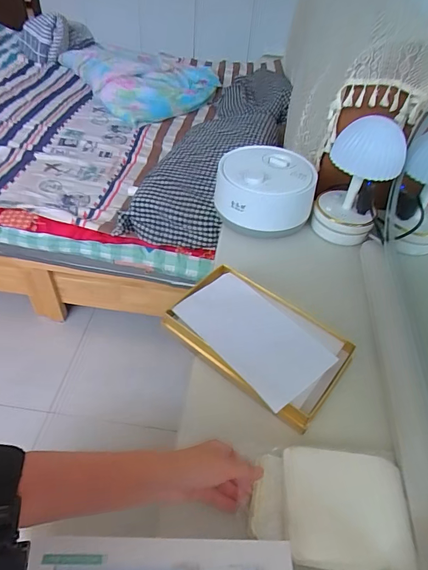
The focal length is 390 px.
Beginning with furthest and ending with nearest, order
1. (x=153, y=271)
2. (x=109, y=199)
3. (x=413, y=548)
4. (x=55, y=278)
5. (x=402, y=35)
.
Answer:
1. (x=55, y=278)
2. (x=109, y=199)
3. (x=153, y=271)
4. (x=402, y=35)
5. (x=413, y=548)

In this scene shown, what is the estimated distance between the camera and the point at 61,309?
1618mm

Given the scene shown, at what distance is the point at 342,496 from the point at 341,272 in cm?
49.7

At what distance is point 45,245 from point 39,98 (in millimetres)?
1093

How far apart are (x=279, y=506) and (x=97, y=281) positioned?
1138 mm

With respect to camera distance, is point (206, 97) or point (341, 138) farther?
point (206, 97)

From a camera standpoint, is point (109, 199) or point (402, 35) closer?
point (402, 35)

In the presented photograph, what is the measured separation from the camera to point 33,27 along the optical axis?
7.024 ft

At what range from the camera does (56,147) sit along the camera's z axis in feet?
5.10

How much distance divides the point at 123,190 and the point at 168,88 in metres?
0.76

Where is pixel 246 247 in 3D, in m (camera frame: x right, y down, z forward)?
(0.072, -0.083, 0.853)

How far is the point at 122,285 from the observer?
1434mm

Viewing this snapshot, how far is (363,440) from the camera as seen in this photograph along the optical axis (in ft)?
1.74

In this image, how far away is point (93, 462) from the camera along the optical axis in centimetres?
36.3

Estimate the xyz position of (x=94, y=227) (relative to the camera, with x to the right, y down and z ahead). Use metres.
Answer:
(-0.363, -0.174, 1.172)

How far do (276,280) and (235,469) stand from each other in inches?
20.91

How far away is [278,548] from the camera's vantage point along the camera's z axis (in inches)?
15.13

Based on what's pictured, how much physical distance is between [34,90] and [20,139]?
521 millimetres

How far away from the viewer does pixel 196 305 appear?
0.66 metres

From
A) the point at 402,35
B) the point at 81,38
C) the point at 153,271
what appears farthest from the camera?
the point at 81,38

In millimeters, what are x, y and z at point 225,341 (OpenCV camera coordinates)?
(18, 93, 633)

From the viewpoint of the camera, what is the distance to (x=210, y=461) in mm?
405
